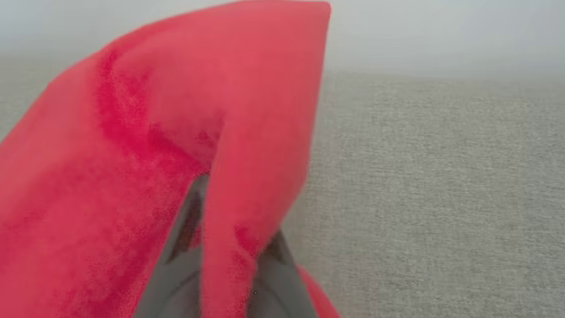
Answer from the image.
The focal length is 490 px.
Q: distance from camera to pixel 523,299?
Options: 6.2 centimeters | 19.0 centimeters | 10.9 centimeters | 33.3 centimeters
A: 19.0 centimeters
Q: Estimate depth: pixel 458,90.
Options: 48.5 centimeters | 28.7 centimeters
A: 28.7 centimeters
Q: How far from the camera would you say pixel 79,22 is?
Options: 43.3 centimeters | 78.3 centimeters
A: 43.3 centimeters
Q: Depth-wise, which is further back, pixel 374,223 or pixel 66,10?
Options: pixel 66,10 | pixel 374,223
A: pixel 66,10
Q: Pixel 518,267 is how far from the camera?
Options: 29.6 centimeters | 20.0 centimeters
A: 20.0 centimeters
